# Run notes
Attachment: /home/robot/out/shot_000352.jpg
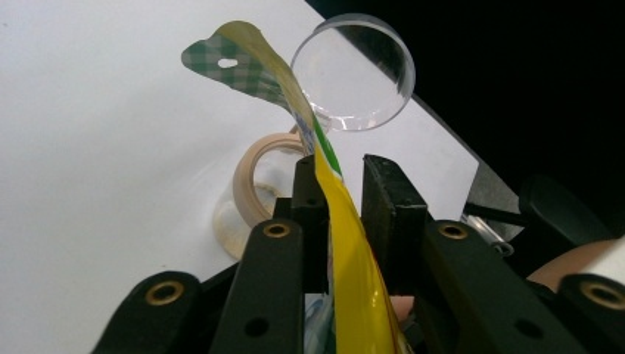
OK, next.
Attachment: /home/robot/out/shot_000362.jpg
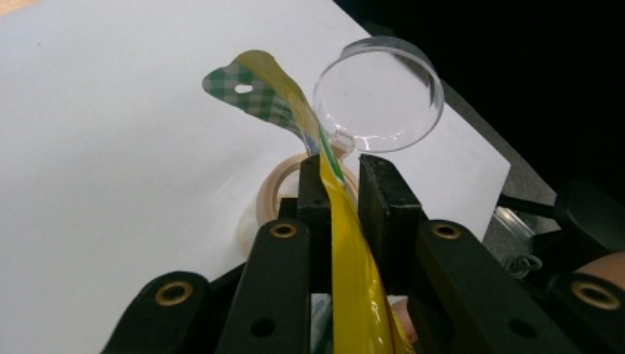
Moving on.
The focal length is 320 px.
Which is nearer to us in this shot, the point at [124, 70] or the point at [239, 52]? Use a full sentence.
Of the point at [124, 70] and the point at [239, 52], the one in front from the camera's view is the point at [124, 70].
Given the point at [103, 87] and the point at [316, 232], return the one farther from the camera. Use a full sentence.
Checking the point at [103, 87] against the point at [316, 232], the farther from the camera turns out to be the point at [103, 87].
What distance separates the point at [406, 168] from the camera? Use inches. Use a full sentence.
By my estimate, the point at [406, 168] is 15.1 inches from the camera.
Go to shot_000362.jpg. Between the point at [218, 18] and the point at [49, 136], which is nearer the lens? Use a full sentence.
Comparing the point at [49, 136] and the point at [218, 18], the smaller distance from the camera belongs to the point at [49, 136].
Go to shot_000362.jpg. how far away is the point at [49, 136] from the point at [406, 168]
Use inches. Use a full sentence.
The distance from the point at [406, 168] to the point at [49, 136] is 13.7 inches.
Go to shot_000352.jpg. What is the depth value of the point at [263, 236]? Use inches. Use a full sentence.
From the lens, the point at [263, 236] is about 2.8 inches away.
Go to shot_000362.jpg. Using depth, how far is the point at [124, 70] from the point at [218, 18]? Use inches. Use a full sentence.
As the crow flies, the point at [124, 70] to the point at [218, 18] is 4.8 inches.
